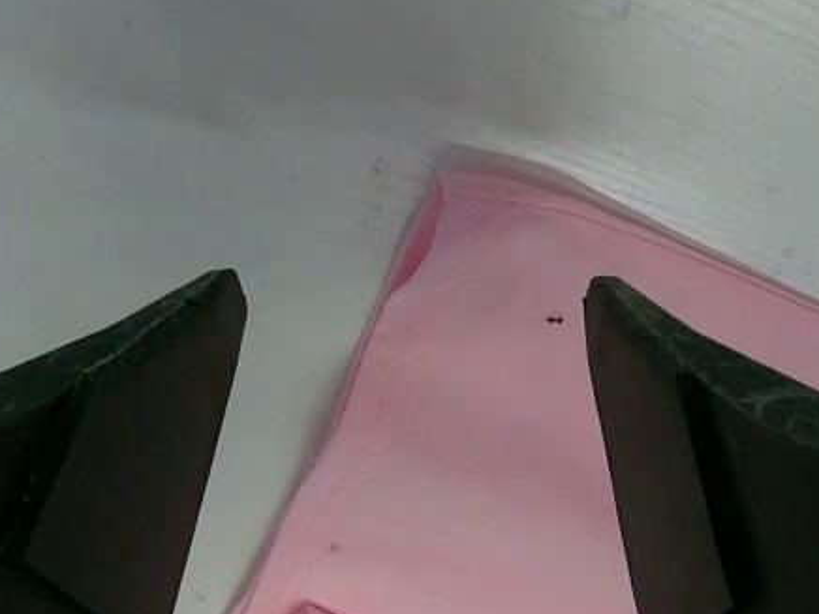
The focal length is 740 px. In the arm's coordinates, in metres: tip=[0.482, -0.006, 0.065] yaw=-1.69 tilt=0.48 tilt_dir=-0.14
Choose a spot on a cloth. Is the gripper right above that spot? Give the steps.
Cloth: pixel (448, 524)
Going straight down, the gripper lands at: (415, 205)
Offset right in the picture ≈ 0.009 m
Offset up in the picture ≈ -0.115 m
Picture right, in the arm's axes = (cos(yaw), sin(yaw)) = (cos(-1.69), sin(-1.69)) = (-0.119, -0.993)
Picture up, in the arm's axes = (-sin(yaw), cos(yaw)) = (0.993, -0.119)
Move = offset right × picture right + offset up × picture up = 0.009 × (-0.119, -0.993) + (-0.115) × (0.993, -0.119) = (-0.115, 0.005) m
Target = tip + move = (0.482, -0.006) + (-0.115, 0.005) = (0.367, -0.001) m
Distance to move = √((-0.115)² + 0.005²) = 0.115 m
Lined up (within 0.02 m)? 0.115 ≥ 0.02, so no
